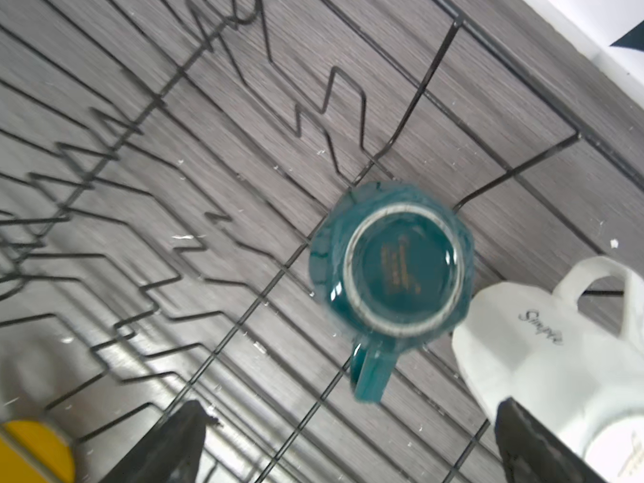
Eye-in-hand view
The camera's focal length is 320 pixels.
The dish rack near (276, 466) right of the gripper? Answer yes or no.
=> No.
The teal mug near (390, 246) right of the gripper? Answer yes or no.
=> Yes.
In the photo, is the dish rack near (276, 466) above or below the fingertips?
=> Below.
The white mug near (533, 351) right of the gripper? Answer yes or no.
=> Yes.
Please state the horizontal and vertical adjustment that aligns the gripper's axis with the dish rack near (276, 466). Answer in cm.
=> 5.7 centimetres to the left, 17.7 centimetres down.
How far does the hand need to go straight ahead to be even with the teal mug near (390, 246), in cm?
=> 4.7 centimetres.
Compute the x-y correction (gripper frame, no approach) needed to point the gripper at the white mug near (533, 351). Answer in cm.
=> 8.9 centimetres to the right, 3.1 centimetres down.
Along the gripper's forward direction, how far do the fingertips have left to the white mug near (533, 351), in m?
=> 0.052 metres.
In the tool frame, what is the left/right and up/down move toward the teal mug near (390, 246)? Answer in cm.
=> 1.6 centimetres to the right, 2.7 centimetres up.
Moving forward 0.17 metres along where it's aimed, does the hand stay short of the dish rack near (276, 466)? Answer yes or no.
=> No.
